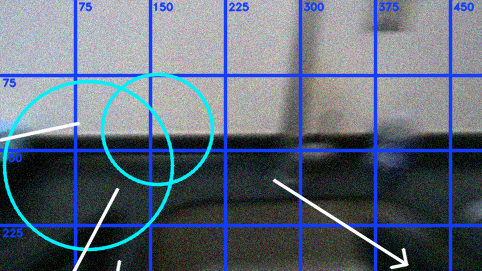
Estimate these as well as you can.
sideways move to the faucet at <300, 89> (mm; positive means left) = -89
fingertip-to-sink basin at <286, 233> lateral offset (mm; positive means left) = -74
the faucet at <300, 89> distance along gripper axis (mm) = 312
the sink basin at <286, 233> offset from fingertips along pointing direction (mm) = 219
